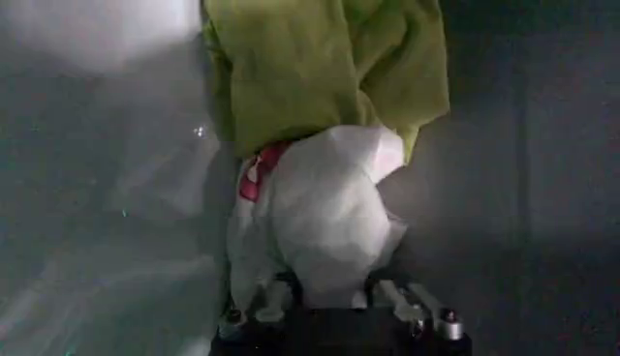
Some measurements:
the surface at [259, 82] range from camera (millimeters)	201
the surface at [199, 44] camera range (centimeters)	21.7
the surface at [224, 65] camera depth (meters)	0.220
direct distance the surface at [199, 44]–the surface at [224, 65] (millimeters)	21
